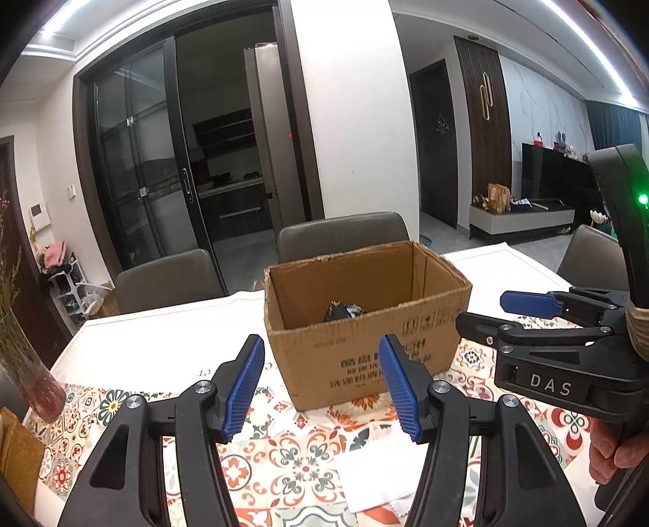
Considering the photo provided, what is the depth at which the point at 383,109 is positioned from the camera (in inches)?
43.68

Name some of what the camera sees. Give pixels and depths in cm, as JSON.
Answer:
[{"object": "open cardboard box", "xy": [365, 348], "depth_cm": 25.0}, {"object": "folded white cloth", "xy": [377, 474], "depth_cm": 20.4}]

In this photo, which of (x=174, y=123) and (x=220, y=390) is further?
(x=174, y=123)

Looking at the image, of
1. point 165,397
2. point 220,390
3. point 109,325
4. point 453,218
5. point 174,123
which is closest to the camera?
point 220,390

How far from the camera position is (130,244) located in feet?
4.45

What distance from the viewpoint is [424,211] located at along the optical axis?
11.011ft

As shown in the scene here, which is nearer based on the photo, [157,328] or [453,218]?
[157,328]

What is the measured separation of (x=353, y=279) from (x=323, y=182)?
1.03 meters

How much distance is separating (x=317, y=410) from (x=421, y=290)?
238 mm

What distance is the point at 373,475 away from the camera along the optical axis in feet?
0.67

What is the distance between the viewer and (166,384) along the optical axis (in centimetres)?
35.1

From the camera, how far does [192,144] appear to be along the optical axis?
8.978 feet

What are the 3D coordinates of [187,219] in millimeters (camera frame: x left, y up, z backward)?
(838, 347, -1365)

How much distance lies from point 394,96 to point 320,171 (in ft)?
2.06

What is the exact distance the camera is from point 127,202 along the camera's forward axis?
4.006ft

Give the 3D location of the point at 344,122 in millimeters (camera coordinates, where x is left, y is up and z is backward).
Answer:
(-120, 808, -1132)

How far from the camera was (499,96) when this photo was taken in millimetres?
1617

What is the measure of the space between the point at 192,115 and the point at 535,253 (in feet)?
14.55
